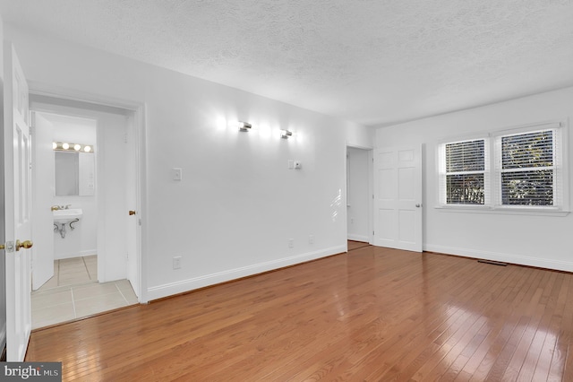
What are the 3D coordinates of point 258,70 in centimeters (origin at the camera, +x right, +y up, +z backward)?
(-33, 140, -330)

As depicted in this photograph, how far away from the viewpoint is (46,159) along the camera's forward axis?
377cm

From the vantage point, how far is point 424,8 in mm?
2215

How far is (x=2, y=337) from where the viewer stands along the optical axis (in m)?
2.15

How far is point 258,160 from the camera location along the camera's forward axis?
13.5 feet

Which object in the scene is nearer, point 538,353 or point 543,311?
point 538,353

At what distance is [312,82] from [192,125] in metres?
1.61

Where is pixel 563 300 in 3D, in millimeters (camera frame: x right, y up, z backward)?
(2954, -1169, -3039)

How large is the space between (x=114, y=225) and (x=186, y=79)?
2.18 meters

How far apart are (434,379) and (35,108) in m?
4.48

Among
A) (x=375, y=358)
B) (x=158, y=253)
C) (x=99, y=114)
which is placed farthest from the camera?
(x=99, y=114)

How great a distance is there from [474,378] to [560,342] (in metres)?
1.01

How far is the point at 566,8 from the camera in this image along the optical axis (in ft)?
7.35

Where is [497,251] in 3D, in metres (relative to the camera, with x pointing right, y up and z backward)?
(3.47, -0.99, -4.69)

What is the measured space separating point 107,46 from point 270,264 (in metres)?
3.25

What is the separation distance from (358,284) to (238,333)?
5.93ft

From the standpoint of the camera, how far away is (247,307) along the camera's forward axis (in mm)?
2951

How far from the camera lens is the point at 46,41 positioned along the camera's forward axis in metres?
2.56

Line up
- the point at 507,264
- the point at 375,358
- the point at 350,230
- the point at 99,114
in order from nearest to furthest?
the point at 375,358 < the point at 99,114 < the point at 507,264 < the point at 350,230

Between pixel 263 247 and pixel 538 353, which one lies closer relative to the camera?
pixel 538 353

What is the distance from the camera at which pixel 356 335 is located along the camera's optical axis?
2342mm

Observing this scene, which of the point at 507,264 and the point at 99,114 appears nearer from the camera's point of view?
the point at 99,114

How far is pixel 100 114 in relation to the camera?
12.2 feet
